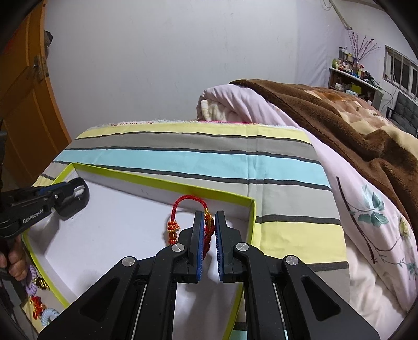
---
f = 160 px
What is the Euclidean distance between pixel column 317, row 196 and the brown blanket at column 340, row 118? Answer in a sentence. That's roughly 14.9 inches.
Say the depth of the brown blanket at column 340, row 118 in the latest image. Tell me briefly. Depth: 13.3 inches.
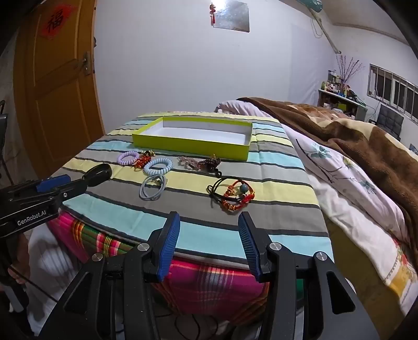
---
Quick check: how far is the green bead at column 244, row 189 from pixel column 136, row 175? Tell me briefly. About 7.3 inches, straight-line.
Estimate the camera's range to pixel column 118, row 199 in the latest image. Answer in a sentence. The depth is 8.5 inches.
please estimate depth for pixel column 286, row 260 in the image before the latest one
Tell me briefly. 2.4 inches or so.
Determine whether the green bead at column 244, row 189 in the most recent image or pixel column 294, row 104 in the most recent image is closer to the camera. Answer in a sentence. The green bead at column 244, row 189 in the most recent image is in front.
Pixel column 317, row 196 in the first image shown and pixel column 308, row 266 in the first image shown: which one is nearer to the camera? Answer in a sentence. Pixel column 308, row 266 in the first image shown is closest.
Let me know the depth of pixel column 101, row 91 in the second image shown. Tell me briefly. Roughly 41.8 inches from the viewpoint.
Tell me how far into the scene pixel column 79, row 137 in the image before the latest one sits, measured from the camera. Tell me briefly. Looks like 13.5 inches.
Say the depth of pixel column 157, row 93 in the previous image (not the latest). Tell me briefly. Depth: 40.6 inches.
